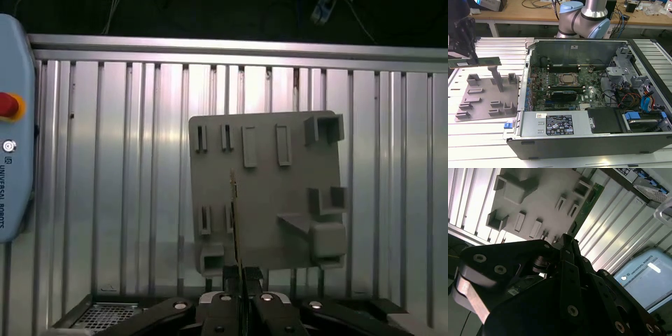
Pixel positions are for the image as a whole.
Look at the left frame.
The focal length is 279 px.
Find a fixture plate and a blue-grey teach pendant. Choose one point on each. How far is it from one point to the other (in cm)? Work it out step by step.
Fixture plate: at (266, 190), depth ≈ 38.1 cm
Blue-grey teach pendant: at (13, 140), depth ≈ 34.9 cm
Offset in the image plane ≈ 33.3 cm
Depth offset = 38.1 - 34.9 = 3.2 cm
Total distance = sqrt(offset in the image plane^2 + depth offset^2) = sqrt(33.3^2 + 3.2^2) = 33.5 cm
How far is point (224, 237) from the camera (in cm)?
37.8
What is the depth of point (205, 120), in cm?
38.3
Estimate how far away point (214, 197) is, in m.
0.379
